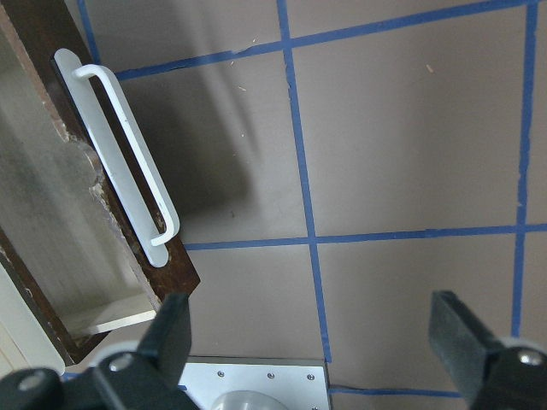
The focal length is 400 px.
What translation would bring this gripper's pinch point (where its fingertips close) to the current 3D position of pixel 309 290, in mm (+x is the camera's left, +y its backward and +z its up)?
(-28, -377, -78)

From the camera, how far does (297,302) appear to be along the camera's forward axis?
1.794 ft

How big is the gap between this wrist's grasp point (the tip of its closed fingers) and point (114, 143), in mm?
262

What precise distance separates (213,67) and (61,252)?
260mm

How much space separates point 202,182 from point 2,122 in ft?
0.718

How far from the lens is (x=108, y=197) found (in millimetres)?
334

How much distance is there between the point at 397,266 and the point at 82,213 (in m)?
0.362

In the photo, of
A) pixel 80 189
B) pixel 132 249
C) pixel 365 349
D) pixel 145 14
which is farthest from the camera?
pixel 365 349

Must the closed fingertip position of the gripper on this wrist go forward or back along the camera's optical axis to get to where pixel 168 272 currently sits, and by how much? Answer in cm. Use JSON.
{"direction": "forward", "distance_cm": 22.0}

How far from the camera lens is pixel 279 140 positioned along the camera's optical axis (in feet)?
1.554

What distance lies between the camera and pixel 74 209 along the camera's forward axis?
39.9 cm

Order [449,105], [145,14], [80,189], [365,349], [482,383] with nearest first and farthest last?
1. [482,383]
2. [80,189]
3. [449,105]
4. [145,14]
5. [365,349]

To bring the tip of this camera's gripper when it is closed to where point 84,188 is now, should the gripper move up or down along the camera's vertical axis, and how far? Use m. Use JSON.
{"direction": "up", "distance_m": 0.053}

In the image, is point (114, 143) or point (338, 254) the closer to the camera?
point (114, 143)

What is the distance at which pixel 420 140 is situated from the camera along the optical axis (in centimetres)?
43.8

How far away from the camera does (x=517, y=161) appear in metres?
0.424

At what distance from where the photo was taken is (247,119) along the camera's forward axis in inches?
18.63

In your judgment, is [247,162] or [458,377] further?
[247,162]

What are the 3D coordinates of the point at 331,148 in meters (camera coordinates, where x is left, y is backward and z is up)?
(-0.059, -0.463, 0.064)

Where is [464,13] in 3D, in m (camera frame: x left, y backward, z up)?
(-0.179, -0.387, 0.185)

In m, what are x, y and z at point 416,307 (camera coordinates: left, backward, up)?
(-0.174, -0.510, -0.132)

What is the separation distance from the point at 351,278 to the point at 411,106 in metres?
0.224

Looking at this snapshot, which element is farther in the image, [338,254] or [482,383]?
[338,254]

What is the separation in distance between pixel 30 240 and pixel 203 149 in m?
0.213

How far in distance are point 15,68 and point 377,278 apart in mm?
446

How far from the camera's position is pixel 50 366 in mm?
373

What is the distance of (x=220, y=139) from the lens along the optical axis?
0.490 meters
